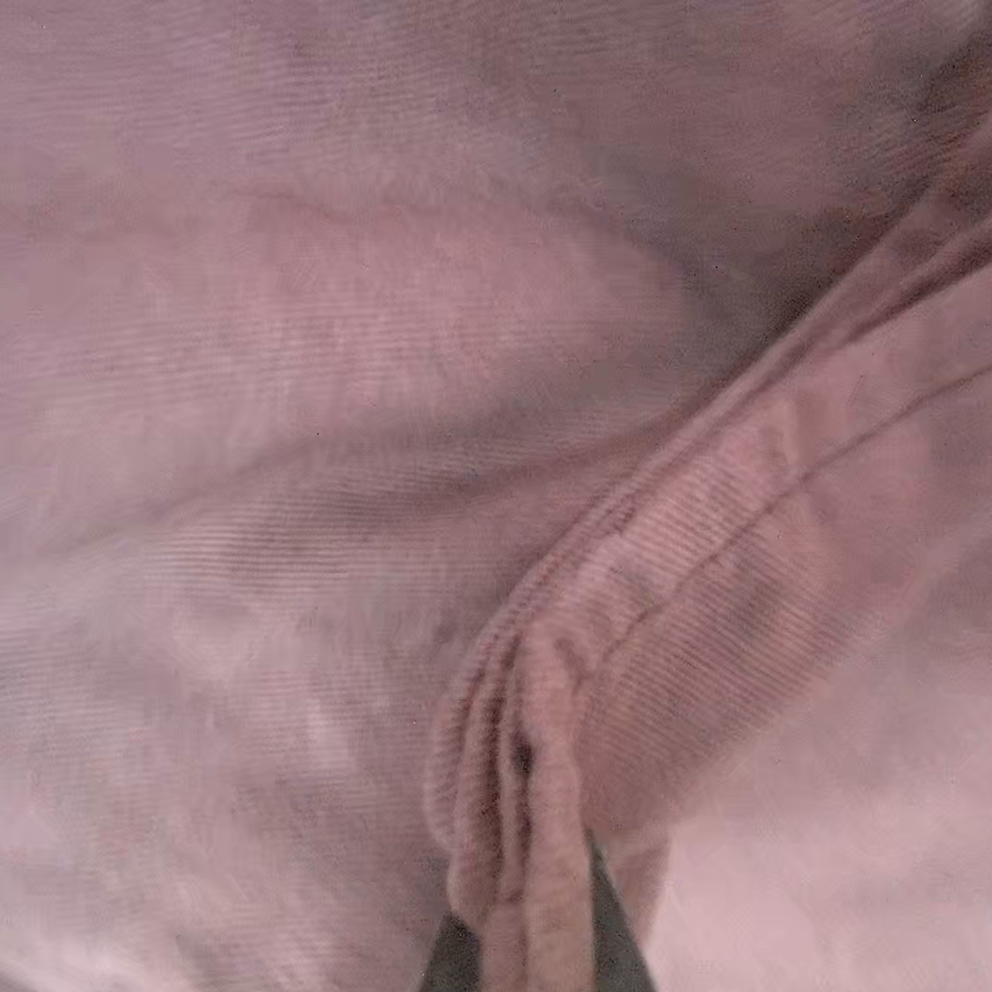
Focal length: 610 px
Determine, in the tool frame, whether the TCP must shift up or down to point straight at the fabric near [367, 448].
up
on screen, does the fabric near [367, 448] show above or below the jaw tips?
above
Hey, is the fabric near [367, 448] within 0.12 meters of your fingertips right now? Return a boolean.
true
